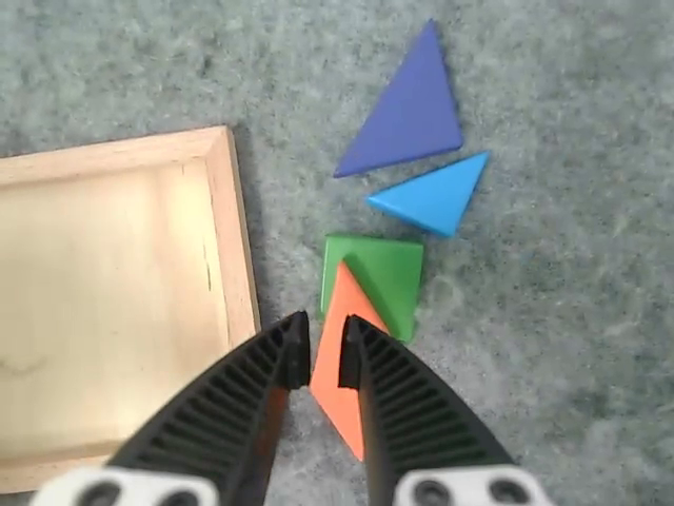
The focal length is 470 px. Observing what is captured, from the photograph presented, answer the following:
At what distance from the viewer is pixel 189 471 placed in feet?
0.254

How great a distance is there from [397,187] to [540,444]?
11.1 cm

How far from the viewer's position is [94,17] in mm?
185

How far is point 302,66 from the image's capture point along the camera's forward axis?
18.4cm

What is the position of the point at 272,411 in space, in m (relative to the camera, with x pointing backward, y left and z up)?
(-0.100, 0.016, -0.033)

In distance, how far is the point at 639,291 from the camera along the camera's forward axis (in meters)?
0.180

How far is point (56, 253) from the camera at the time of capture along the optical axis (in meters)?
0.183

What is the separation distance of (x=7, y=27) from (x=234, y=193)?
0.376 feet

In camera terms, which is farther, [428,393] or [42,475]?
[42,475]

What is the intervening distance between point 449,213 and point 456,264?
0.82 inches

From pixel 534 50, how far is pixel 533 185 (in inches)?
2.02

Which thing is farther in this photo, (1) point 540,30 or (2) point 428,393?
(1) point 540,30

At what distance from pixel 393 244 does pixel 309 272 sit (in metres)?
0.034

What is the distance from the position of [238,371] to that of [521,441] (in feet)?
0.418

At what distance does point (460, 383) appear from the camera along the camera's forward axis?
0.183 m

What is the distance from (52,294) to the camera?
182mm

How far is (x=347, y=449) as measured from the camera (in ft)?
0.595

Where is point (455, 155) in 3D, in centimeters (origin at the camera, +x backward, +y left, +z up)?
(-18.2, -4.2, 3.7)

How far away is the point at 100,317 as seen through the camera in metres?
0.182

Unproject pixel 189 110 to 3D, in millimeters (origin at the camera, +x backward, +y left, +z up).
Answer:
(-184, 61, 55)
